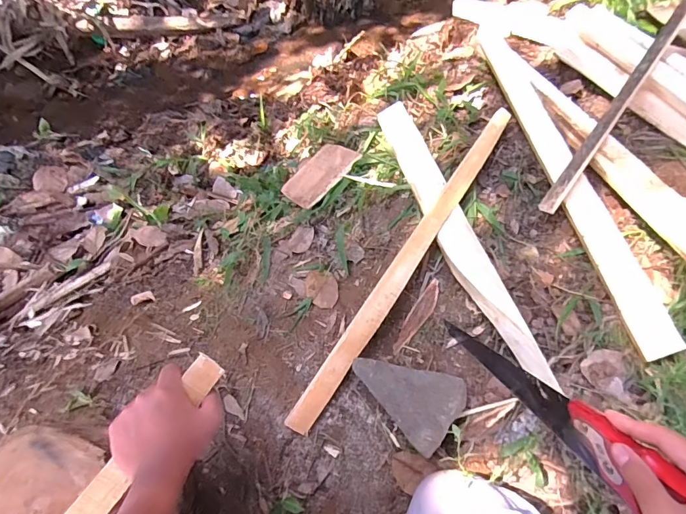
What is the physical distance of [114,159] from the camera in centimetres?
147.9

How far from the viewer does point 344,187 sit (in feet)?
3.099

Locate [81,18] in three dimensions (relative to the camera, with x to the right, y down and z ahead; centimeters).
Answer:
(-120.1, -110.3, 202.9)

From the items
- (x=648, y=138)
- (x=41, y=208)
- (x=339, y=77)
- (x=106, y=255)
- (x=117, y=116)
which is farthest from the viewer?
(x=117, y=116)

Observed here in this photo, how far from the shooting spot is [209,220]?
1.176 meters

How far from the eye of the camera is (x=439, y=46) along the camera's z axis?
166.8 cm

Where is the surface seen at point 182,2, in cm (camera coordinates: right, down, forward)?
(-81.8, -131.2, 222.3)

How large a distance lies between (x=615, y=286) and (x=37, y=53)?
7.997 feet

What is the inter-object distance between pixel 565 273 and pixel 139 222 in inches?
42.67

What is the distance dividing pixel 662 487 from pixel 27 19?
8.541 ft

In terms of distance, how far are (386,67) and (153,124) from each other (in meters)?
0.952

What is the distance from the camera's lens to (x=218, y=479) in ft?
2.178

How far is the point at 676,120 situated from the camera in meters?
0.724

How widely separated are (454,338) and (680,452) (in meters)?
0.412

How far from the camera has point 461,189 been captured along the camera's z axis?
778 mm

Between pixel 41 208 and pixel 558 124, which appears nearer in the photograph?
pixel 558 124

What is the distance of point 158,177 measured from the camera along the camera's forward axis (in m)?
1.396

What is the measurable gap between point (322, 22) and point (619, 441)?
8.090ft

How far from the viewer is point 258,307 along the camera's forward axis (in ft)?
2.731

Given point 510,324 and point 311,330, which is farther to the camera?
point 311,330

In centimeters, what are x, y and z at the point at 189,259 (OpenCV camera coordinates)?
(-36.6, 0.7, 103.8)

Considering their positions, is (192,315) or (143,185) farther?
(143,185)

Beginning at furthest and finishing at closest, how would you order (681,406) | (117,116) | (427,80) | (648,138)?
(117,116) > (427,80) > (648,138) > (681,406)
